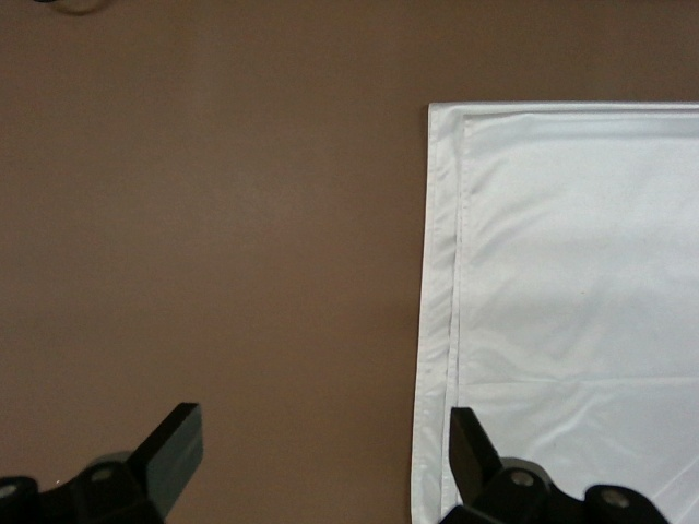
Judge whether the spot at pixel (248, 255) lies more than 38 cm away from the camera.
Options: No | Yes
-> Yes
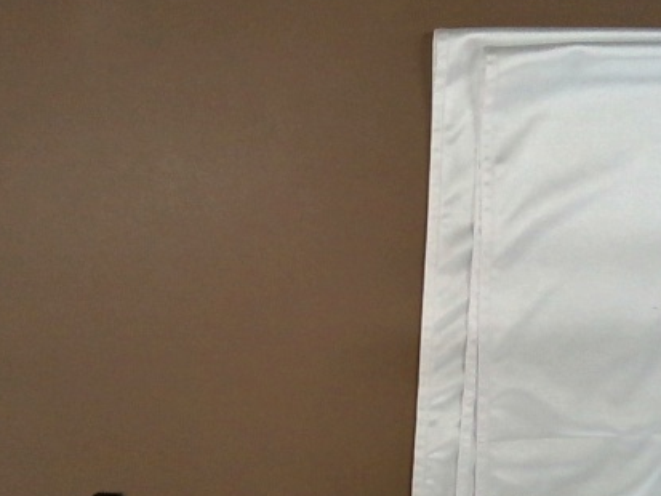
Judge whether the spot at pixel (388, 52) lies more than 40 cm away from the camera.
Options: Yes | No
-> Yes
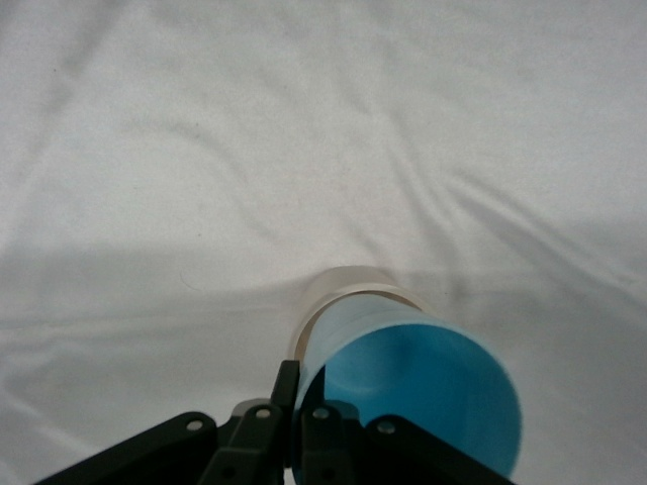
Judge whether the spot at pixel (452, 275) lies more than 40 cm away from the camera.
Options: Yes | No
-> No
